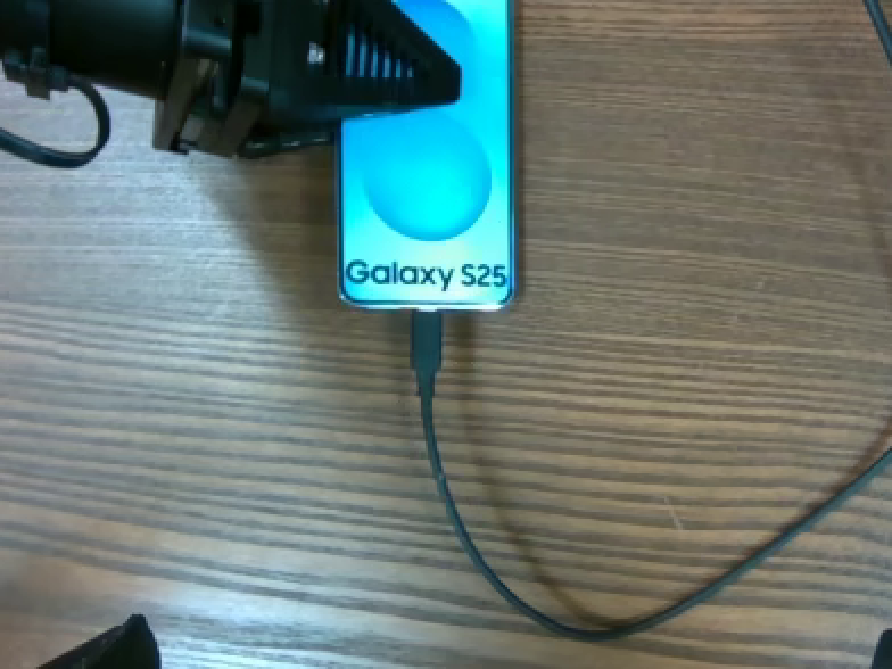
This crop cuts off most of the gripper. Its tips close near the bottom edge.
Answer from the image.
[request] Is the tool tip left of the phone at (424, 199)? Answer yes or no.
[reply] No.
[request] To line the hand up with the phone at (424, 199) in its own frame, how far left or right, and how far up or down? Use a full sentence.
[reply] The in-plane displacement from the gripper axis to the phone at (424, 199) amounts to 3.4 centimeters to the left and 2.2 centimeters up.
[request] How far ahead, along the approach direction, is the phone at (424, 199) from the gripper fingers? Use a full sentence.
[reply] Projected onto the approach axis, the distance from the fingertips to the phone at (424, 199) comes to 21.2 centimeters.
